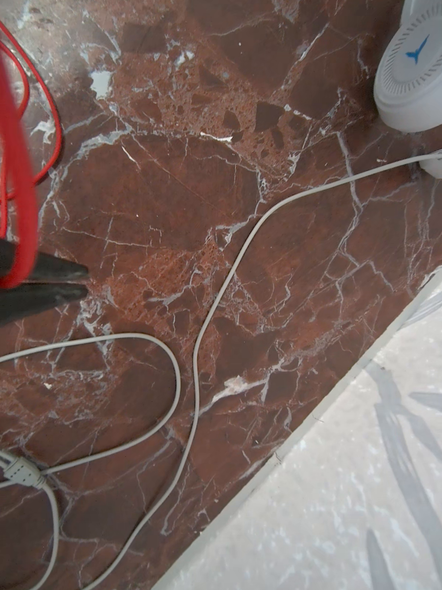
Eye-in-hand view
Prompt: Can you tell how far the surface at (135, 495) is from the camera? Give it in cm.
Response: 27.6 cm

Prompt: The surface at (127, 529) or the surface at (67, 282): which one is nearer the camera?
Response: the surface at (67, 282)

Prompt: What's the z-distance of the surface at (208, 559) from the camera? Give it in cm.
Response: 33.1 cm

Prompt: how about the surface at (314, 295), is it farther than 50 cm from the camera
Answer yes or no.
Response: no

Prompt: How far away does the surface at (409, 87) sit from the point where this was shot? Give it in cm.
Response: 19.1 cm

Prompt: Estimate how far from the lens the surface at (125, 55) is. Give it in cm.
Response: 17.9 cm

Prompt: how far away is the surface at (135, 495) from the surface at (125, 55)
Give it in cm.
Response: 40.5 cm

